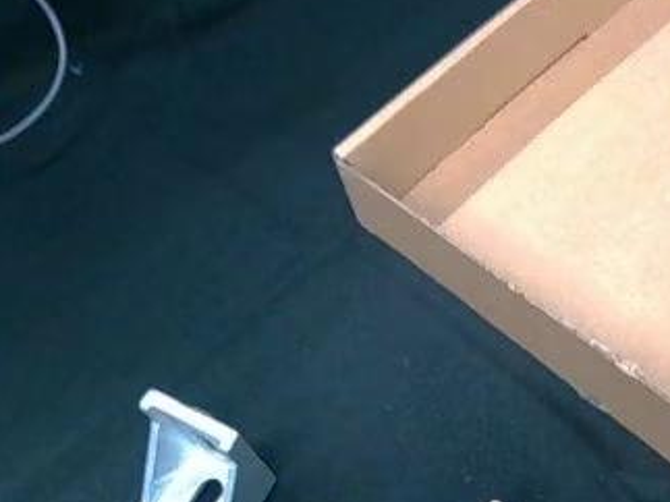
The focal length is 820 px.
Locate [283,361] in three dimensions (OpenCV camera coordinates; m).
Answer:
(-0.018, 0.040, 0.294)

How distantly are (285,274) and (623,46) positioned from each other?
0.566 feet

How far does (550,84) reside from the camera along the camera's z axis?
341 millimetres

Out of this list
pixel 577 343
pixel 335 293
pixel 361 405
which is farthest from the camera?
pixel 335 293

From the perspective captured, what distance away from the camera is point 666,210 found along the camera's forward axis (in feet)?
0.961

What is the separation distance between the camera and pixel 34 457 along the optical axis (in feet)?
0.968

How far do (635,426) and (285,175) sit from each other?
0.176 metres

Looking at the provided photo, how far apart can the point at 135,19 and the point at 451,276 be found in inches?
9.48

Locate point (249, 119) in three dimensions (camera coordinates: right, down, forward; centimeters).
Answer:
(-3.7, -5.8, 37.1)

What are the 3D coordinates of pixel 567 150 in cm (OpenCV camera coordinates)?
(9.1, -3.9, 32.0)

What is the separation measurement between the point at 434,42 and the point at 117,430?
0.708ft

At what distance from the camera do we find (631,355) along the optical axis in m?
0.262

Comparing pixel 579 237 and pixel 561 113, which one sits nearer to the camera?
pixel 579 237

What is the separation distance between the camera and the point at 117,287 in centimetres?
33.2

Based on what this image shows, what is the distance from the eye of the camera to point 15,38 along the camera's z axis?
0.444 metres

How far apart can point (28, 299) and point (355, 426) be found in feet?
0.501

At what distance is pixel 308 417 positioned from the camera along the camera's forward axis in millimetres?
278

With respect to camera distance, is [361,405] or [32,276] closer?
[361,405]

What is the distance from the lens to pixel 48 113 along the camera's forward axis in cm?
40.4

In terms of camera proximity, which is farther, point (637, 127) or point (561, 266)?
point (637, 127)

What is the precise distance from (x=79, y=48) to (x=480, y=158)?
22.1cm

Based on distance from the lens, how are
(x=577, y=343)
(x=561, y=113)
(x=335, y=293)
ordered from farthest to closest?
(x=561, y=113) > (x=335, y=293) > (x=577, y=343)

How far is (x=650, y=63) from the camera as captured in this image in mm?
337
